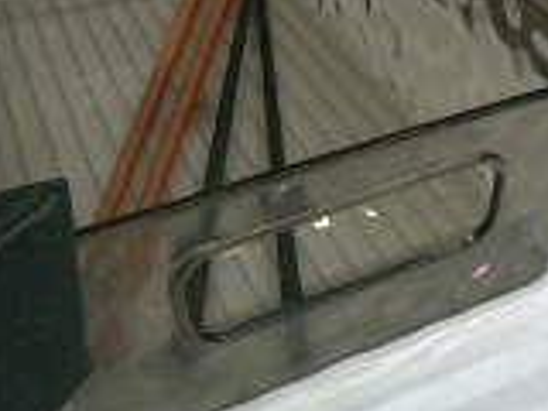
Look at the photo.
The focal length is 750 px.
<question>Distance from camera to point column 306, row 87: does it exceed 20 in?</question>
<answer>No.</answer>
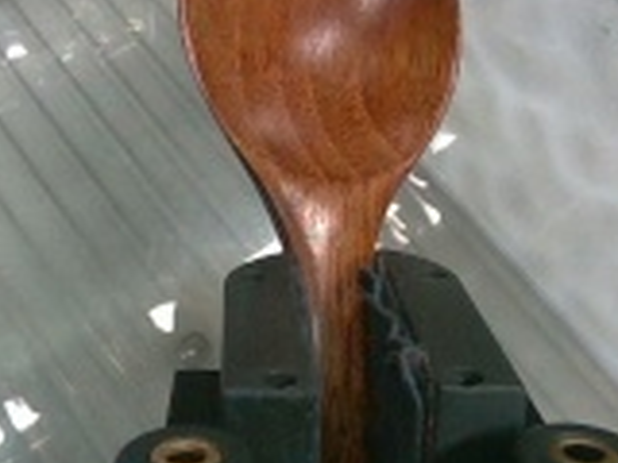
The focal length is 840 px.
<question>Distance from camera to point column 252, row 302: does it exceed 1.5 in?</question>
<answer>Yes.</answer>
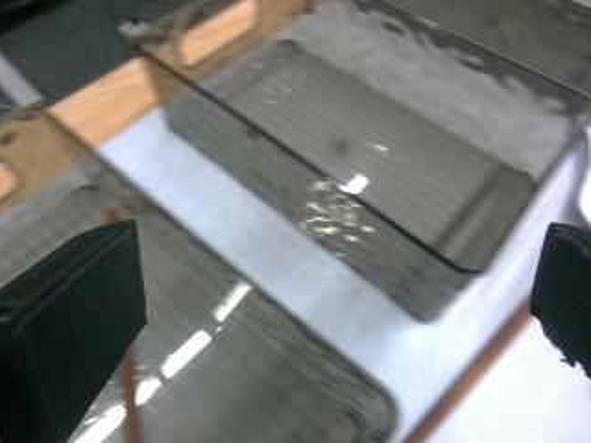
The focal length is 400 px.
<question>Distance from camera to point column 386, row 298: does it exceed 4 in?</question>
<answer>Yes.</answer>
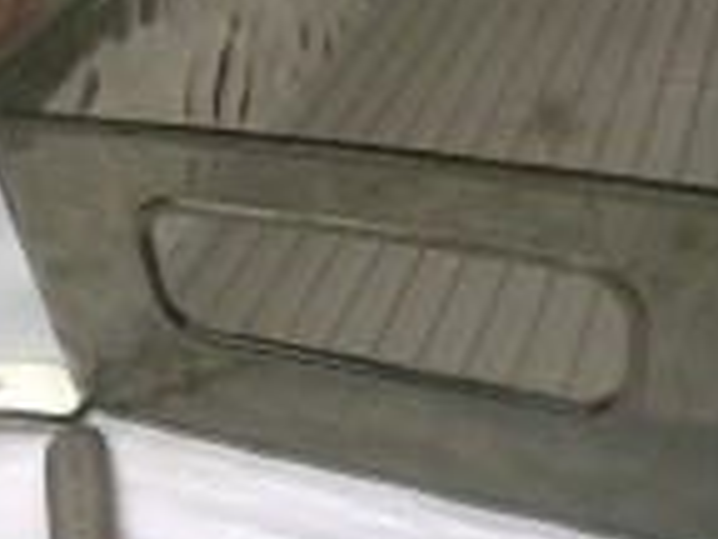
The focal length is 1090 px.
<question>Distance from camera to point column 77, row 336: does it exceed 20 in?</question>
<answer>No.</answer>
